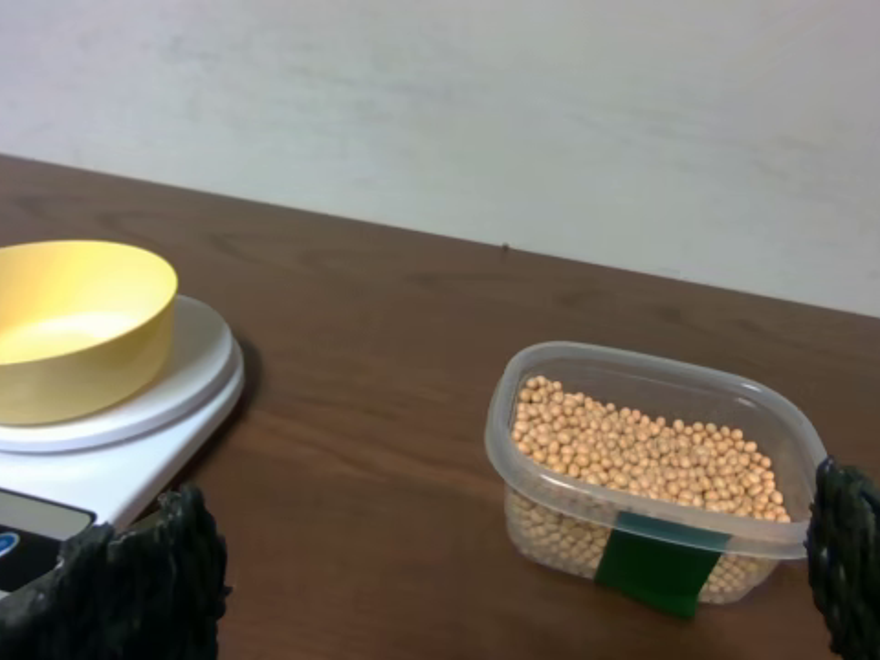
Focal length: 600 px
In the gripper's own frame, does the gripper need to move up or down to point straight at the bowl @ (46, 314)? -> down
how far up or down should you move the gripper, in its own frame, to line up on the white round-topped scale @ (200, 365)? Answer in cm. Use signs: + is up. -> -8.6
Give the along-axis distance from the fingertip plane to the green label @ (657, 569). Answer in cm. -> 12.3
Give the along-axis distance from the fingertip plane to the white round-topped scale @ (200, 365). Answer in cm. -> 21.9
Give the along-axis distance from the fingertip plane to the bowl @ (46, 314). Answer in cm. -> 22.7
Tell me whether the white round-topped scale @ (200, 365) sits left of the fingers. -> yep
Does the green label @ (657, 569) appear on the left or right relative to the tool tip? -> right
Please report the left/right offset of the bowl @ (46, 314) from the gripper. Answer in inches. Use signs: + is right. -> -9.9
